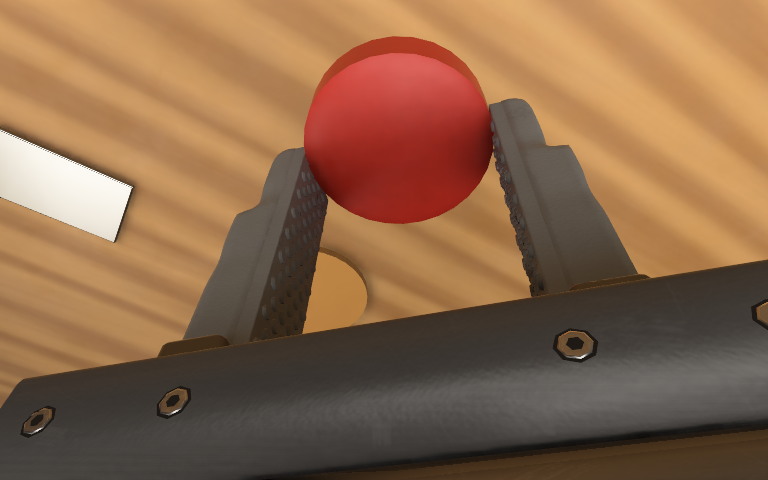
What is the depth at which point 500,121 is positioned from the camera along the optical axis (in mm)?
130

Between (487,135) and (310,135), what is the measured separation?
4.8 centimetres

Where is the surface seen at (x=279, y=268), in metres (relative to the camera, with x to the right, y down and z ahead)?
(-0.023, 0.006, 0.112)

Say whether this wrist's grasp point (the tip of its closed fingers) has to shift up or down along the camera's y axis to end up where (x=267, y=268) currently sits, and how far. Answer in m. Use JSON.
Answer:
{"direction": "down", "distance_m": 0.031}

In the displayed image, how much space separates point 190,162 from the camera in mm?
333

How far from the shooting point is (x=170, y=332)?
43.5 centimetres

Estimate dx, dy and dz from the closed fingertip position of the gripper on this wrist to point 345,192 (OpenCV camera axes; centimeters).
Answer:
(-1.7, 1.1, -0.1)

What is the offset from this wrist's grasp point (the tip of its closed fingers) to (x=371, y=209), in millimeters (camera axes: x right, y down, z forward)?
(-9, 16, 3)

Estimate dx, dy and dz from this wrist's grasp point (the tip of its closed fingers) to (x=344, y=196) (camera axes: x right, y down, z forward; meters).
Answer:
(-0.017, 0.012, 0.000)

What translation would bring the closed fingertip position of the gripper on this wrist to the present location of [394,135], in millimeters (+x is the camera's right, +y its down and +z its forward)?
(-3, -3, -13)

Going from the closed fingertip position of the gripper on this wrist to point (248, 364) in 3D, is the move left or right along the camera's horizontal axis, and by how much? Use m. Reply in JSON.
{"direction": "left", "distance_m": 0.024}

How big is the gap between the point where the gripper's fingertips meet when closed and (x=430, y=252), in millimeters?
229

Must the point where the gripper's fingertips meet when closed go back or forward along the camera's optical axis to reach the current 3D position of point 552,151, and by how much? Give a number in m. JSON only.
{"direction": "back", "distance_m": 0.038}

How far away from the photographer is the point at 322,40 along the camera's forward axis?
283 millimetres

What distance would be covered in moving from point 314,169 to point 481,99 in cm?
4.9

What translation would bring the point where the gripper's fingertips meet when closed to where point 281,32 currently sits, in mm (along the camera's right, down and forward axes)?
(-61, -88, 131)

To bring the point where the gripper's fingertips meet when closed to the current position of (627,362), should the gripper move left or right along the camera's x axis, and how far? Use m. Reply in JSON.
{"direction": "right", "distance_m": 0.020}

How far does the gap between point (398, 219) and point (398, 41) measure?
1.98 inches

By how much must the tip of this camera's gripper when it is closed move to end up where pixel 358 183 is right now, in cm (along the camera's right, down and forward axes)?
(-1.3, 0.9, -0.3)

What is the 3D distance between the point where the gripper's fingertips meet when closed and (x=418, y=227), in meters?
0.212
